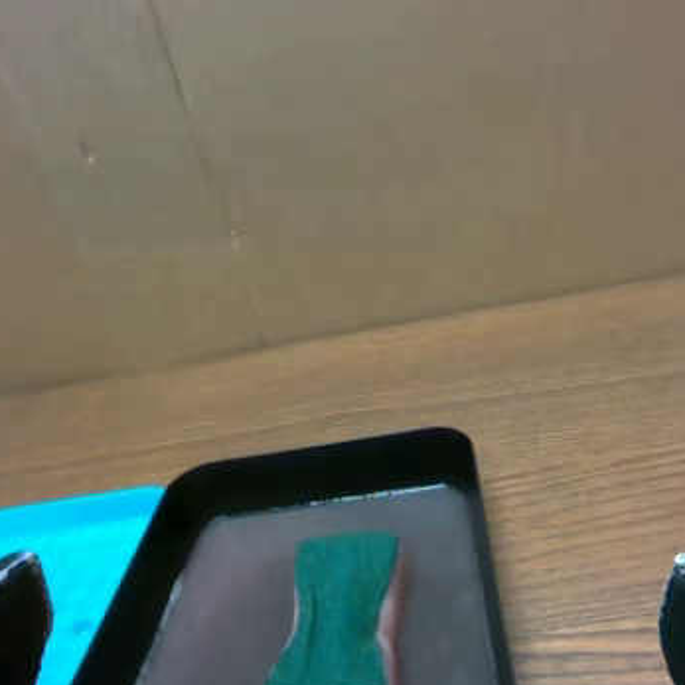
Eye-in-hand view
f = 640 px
> Operator question: how far should I jog the arm left/right and up/down to center on the sponge located at (332, 674)?
Left 0.9 cm, down 15.9 cm.
> Determine whether the black tray located at (306, 486) is positioned to the right of the gripper in the frame. Yes or no?
No.
> Looking at this photo, what's the depth of the black tray located at (306, 486)?
40.2 cm.
> Quick check: fingertips to the sponge located at (332, 674), along the approach axis, how far?
11.3 cm.
